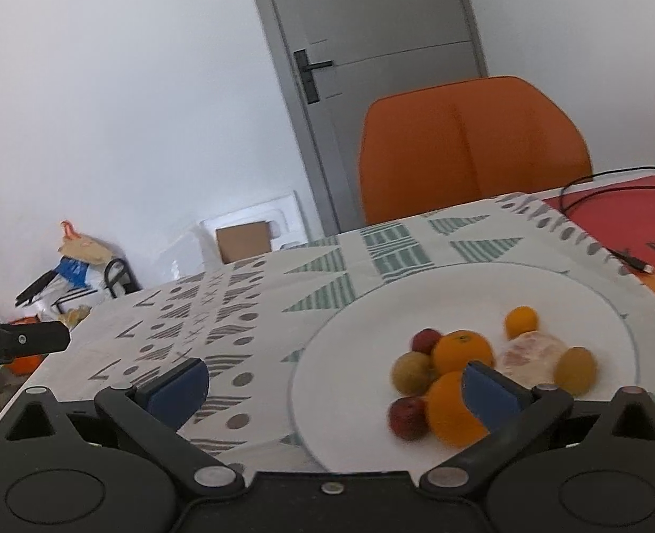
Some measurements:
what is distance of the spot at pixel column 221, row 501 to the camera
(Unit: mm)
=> 51 mm
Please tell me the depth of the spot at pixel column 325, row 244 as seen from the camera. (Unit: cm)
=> 51.8 cm
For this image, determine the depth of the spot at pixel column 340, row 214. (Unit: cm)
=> 174.4 cm
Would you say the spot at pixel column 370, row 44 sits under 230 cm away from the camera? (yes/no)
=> yes
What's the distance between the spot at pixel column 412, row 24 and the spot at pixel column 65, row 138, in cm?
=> 169.3 cm
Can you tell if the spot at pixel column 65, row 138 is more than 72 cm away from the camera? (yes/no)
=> yes
